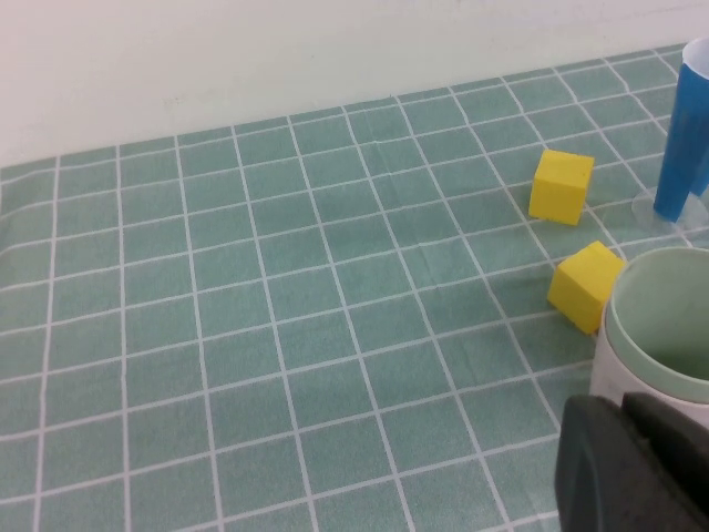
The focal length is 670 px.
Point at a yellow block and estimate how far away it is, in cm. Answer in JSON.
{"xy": [582, 283], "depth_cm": 41.4}
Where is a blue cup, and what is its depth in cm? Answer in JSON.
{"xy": [685, 163], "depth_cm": 45.2}
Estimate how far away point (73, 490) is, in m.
0.383
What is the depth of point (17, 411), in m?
0.419
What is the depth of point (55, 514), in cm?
37.4
